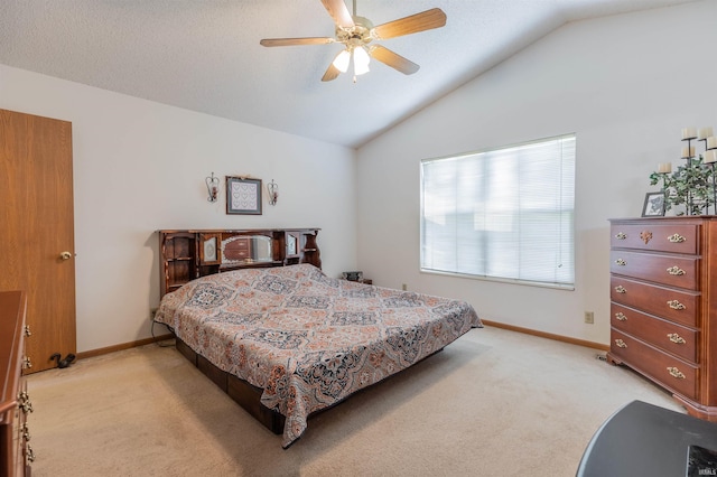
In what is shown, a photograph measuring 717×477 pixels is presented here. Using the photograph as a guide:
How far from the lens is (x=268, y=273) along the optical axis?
143 inches

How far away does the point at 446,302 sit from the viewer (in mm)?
3014

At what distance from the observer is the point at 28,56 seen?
8.38ft

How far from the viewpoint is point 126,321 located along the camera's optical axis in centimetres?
323

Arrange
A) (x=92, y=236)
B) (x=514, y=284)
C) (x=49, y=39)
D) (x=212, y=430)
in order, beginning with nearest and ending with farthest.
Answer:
1. (x=212, y=430)
2. (x=49, y=39)
3. (x=92, y=236)
4. (x=514, y=284)

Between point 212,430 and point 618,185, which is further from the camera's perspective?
point 618,185

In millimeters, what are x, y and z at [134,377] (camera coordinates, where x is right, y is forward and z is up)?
(-1829, 2621, -1141)

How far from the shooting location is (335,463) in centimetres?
167

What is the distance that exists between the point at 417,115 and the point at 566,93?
1.83m

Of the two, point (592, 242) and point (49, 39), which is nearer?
point (49, 39)

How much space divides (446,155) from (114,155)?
3.74m

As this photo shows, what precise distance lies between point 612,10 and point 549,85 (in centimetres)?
73

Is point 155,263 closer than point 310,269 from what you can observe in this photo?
Yes

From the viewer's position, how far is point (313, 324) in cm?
250

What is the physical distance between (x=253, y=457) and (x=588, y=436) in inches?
75.0

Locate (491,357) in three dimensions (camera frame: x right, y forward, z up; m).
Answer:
(1.24, 2.99, -1.11)

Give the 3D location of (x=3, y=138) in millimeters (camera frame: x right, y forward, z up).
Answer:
(-2763, 2496, 781)

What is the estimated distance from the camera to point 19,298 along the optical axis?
1.49 meters

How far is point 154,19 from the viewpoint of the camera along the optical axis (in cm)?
240

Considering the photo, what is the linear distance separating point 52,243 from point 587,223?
493cm

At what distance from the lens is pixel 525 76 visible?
11.7ft

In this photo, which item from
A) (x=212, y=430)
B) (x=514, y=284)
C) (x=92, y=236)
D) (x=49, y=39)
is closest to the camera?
(x=212, y=430)

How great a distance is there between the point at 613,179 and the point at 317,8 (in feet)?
10.1
